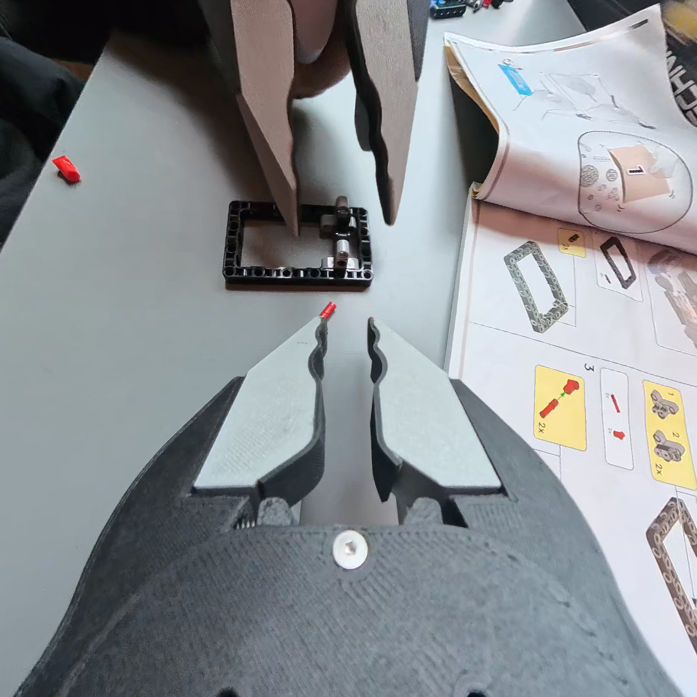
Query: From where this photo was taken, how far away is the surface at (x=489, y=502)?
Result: 2.4 in.
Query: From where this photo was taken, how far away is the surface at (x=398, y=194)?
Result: 6.4 in.
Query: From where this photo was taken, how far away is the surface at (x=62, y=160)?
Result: 7.0 in.
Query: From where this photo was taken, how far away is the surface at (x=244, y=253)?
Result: 7.1 in.
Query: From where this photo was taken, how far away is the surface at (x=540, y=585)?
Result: 1.8 in.
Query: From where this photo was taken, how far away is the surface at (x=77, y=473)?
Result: 5.2 in.
